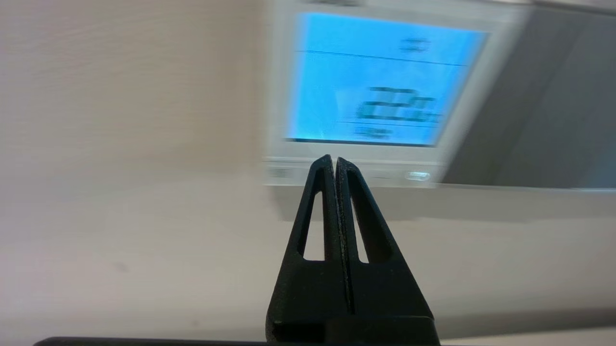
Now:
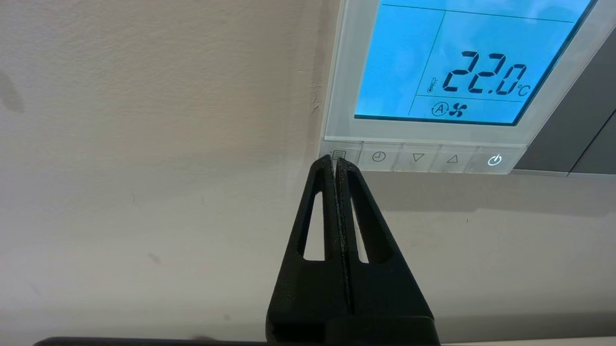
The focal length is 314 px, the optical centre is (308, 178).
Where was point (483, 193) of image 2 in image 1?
[414, 203]
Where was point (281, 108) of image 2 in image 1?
[225, 131]
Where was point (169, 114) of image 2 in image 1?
[127, 136]
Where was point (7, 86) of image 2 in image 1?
out of view
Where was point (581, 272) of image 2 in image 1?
[515, 274]
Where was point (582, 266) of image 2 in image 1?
[515, 269]
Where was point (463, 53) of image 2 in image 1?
[366, 89]
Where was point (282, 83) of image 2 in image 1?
[224, 111]
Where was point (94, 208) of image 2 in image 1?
[60, 219]
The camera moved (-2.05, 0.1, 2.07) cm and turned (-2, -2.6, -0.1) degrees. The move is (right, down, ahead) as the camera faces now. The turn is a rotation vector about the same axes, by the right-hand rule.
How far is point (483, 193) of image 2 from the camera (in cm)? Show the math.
Same point in image 1: (414, 203)
Lens distortion: small
With the camera's turn undone = (414, 203) rotated by (2, 2.6, 0.1) degrees = (430, 193)
Disparity in x = 430 - 483 = -53 px
Pixels from centre = 430 - 308 = 122 px
Depth = (focal length * move right - pixels from centre * move ahead) / disparity = (314 * (-2.05) - 122 * 2.07) / (-53) = (-643.7 - 252.54) / (-53) = -896.24 / (-53) = 16.9 cm
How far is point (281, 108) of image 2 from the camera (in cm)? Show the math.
Same point in image 1: (225, 131)
Lens distortion: small
With the camera's turn undone = (225, 131) rotated by (2, 2.6, 0.1) degrees = (240, 120)
Disparity in x = 240 - 281 = -41 px
Pixels from centre = 240 - 308 = -68 px
Depth = (focal length * move right - pixels from centre * move ahead) / disparity = (314 * (-2.05) - (-68) * 2.07) / (-41) = (-643.7 - (-140.76)) / (-41) = -502.94 / (-41) = 12.3 cm
